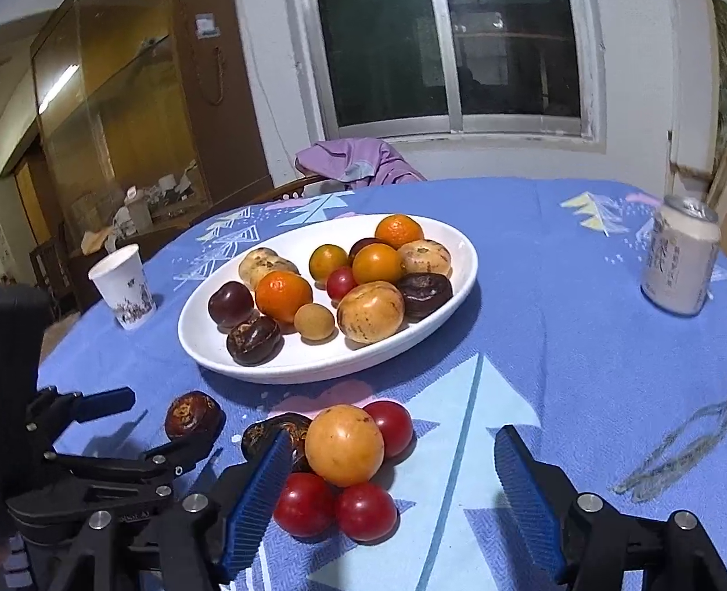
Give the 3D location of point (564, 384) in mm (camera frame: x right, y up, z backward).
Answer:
(122, -52, -189)

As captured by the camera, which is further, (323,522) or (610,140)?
(610,140)

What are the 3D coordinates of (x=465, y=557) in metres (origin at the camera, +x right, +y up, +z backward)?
(0.042, -0.111, -0.118)

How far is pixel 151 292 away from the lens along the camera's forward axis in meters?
0.45

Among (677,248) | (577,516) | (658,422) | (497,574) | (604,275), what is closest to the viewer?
(577,516)

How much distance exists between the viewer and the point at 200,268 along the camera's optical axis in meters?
0.48

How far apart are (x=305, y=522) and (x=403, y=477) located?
5.7cm

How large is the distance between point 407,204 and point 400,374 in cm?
33.5

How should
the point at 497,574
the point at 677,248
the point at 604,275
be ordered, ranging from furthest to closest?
the point at 604,275 > the point at 677,248 > the point at 497,574

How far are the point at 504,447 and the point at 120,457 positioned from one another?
258mm

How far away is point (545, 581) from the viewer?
3.83 inches

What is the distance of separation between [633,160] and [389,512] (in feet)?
4.88

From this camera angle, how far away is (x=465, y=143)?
1260 mm

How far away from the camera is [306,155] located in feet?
3.86

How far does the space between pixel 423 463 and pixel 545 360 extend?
108mm

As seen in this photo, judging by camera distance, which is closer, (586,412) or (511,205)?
(586,412)

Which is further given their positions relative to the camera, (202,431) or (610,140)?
(610,140)

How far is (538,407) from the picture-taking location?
0.18 m

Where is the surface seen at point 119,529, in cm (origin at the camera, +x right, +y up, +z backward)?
(-6.4, -5.5, -6.0)

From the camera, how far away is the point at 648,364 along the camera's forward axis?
0.600 ft

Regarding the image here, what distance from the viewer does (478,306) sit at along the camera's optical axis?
274 millimetres

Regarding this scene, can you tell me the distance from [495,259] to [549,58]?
1.30 m

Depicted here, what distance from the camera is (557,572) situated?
51 millimetres
